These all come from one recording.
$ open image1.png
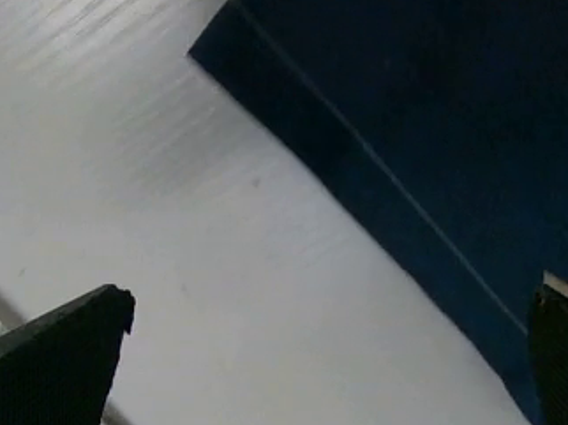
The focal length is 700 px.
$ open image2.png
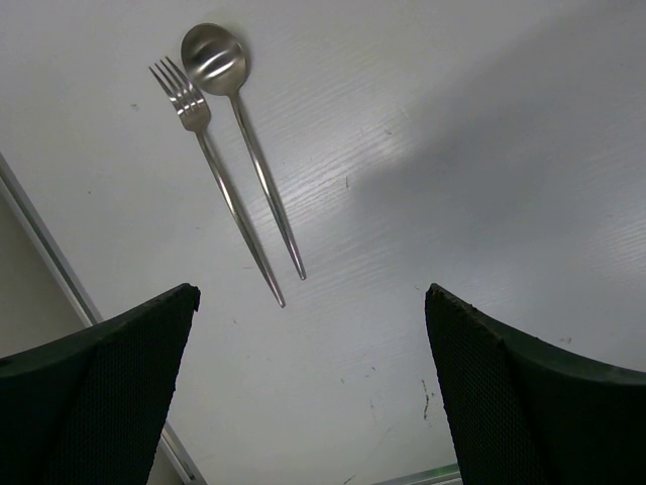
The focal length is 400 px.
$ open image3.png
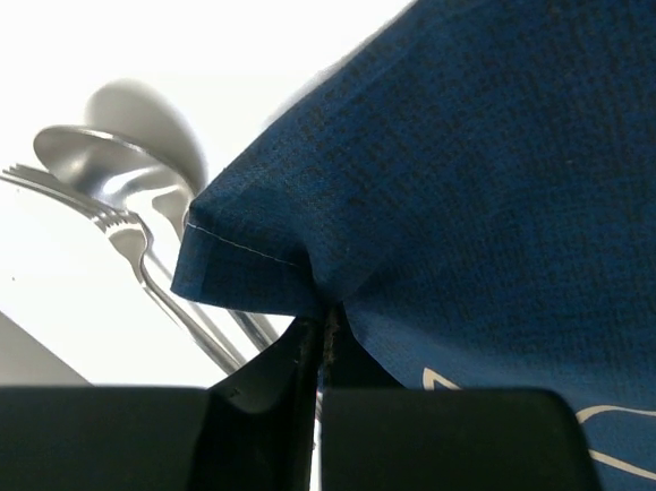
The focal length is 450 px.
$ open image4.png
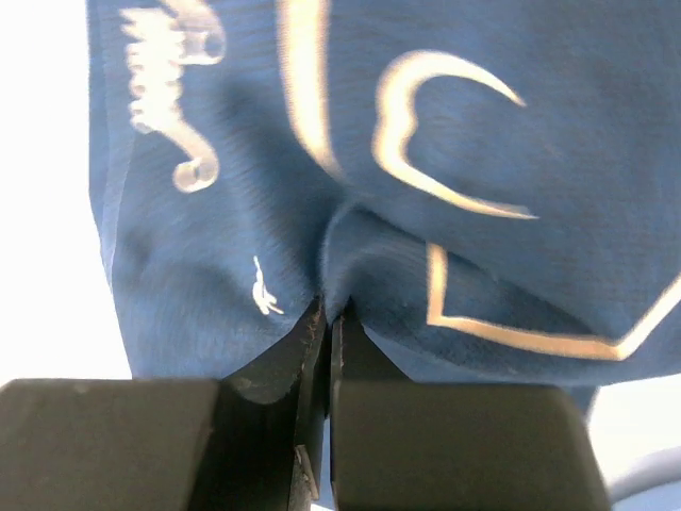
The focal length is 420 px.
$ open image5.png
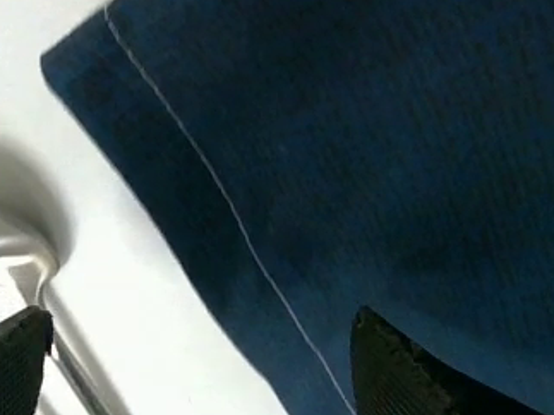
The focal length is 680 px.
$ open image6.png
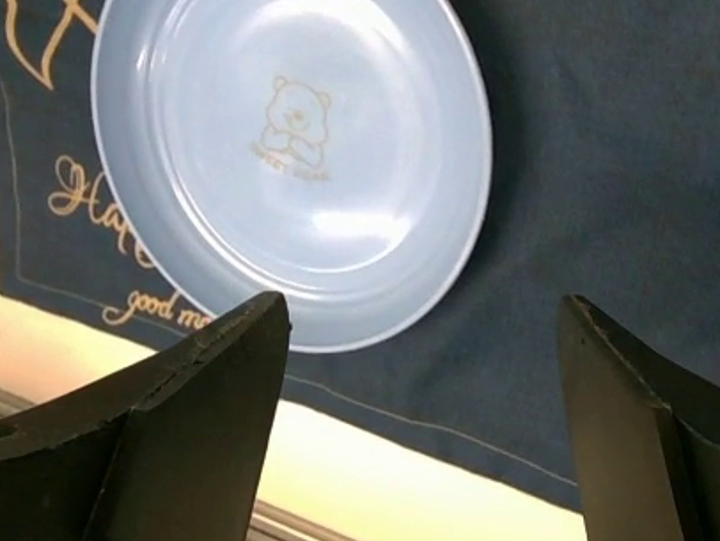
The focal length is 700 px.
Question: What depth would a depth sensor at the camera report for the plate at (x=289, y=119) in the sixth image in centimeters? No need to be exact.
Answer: 32 centimeters

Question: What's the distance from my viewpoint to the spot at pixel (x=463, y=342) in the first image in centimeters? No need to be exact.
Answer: 25 centimeters

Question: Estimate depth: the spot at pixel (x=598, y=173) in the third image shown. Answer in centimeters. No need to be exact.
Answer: 10 centimeters

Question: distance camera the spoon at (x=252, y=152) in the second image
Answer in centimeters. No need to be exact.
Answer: 32 centimeters

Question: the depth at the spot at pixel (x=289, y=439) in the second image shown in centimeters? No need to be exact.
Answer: 39 centimeters

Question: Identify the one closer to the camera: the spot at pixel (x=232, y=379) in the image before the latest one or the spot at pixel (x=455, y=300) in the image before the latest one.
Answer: the spot at pixel (x=455, y=300) in the image before the latest one

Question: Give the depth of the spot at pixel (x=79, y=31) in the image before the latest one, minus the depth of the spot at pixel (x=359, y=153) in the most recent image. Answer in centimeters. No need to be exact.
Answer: -17 centimeters

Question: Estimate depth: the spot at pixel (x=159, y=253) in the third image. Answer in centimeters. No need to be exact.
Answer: 20 centimeters

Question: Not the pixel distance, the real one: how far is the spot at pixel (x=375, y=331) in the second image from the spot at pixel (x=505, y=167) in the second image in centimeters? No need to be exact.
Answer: 17 centimeters

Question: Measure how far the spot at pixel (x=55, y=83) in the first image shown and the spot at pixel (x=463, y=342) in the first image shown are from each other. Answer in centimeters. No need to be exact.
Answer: 16 centimeters

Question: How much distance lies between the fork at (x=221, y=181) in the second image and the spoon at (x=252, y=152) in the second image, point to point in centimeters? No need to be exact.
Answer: 4 centimeters

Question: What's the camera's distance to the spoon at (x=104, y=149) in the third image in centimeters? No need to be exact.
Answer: 14 centimeters

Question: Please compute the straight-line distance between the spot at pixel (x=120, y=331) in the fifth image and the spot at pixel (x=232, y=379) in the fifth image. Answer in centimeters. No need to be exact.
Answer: 4 centimeters

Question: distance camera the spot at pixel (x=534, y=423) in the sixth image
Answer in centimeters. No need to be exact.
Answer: 32 centimeters

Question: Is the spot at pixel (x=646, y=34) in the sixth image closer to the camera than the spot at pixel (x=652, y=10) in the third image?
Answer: no

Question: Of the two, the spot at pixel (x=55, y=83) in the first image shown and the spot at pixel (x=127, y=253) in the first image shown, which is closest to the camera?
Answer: the spot at pixel (x=55, y=83) in the first image shown

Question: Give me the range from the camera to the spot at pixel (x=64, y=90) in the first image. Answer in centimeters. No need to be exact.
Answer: 21 centimeters

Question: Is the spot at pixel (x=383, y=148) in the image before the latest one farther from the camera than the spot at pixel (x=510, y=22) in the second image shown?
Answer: no

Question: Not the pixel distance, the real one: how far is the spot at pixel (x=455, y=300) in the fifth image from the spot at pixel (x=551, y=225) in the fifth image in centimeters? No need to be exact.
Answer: 3 centimeters

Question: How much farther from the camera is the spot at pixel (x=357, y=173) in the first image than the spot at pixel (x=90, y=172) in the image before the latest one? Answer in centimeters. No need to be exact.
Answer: 4 centimeters

